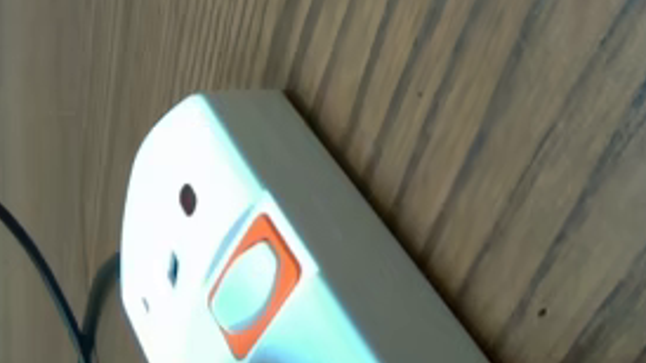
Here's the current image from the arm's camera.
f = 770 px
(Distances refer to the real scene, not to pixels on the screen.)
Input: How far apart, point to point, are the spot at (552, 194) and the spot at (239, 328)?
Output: Roughly 5.7 centimetres.
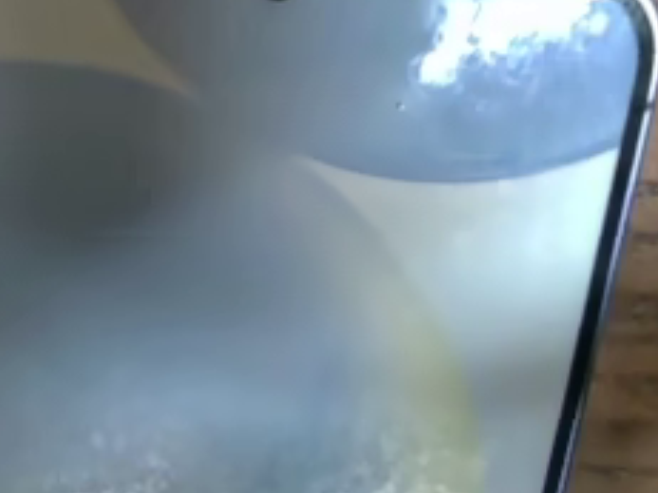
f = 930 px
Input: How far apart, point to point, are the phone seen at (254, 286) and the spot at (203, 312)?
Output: Roughly 0.7 centimetres.
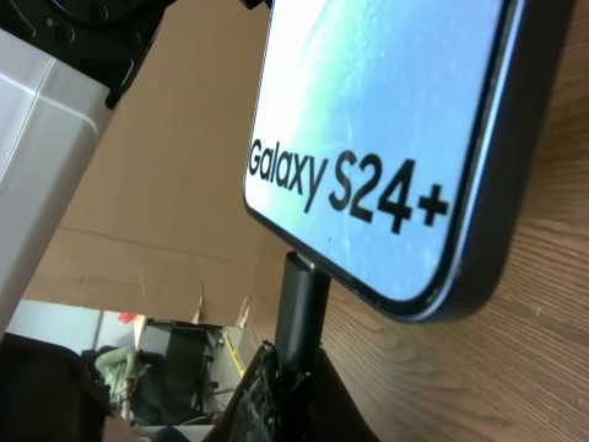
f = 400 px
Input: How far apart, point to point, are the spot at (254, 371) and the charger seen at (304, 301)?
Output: Roughly 1.7 centimetres.
